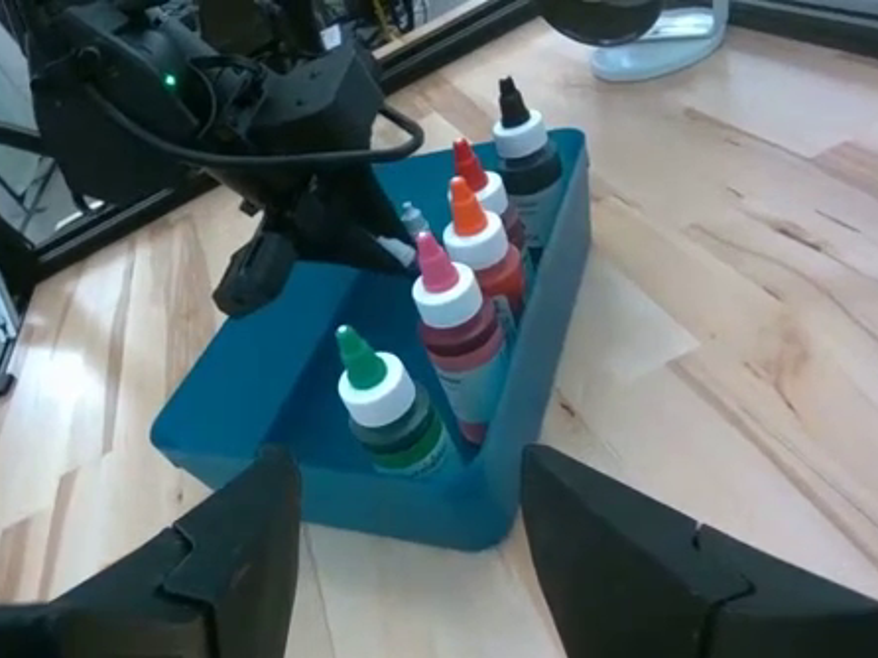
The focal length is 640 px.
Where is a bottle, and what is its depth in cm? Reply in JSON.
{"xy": [459, 331], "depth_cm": 27.2}
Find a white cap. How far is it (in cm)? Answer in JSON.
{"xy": [376, 404], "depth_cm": 24.2}
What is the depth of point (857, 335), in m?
0.286
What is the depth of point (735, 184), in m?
0.389
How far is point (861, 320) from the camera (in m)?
0.291
